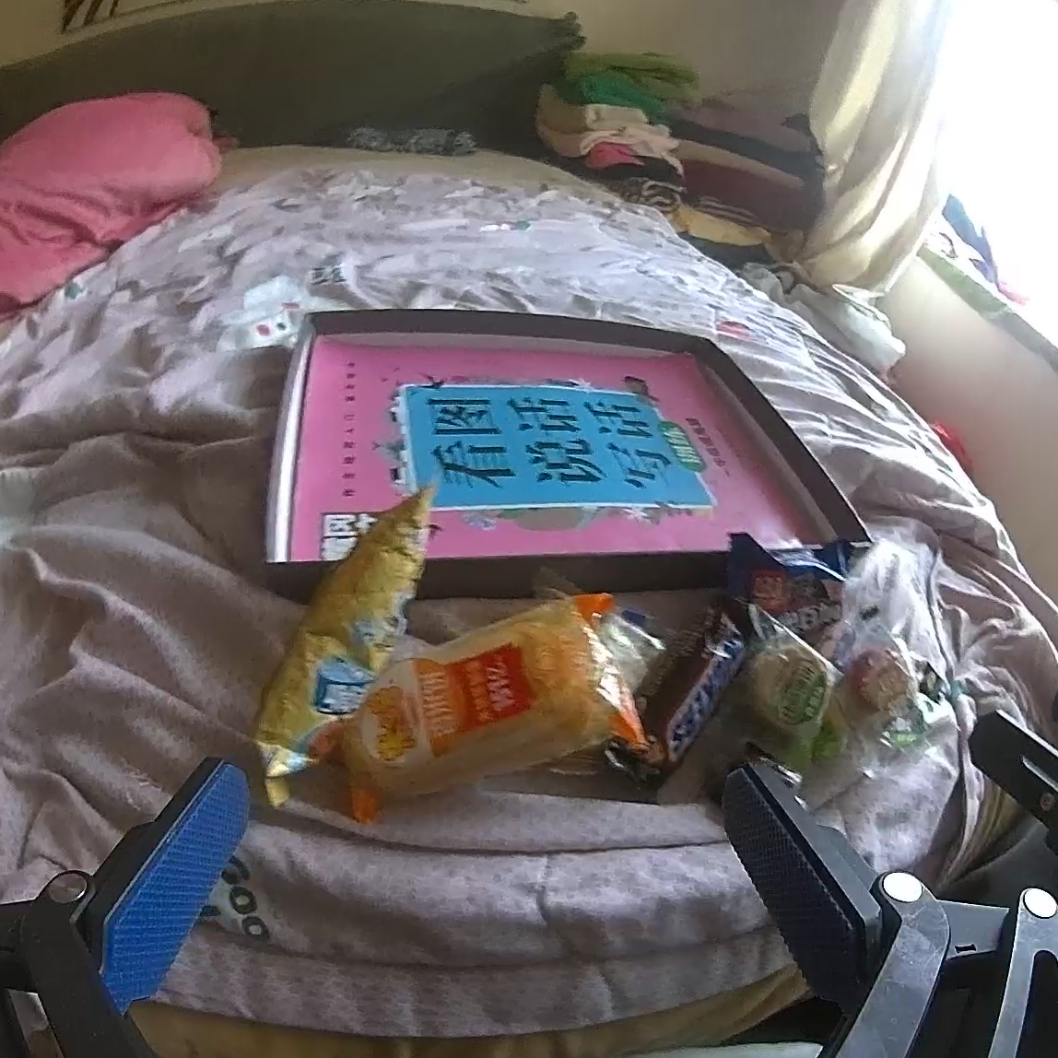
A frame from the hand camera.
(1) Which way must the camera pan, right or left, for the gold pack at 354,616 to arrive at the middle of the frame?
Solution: left
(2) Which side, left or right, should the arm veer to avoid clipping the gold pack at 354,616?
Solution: right
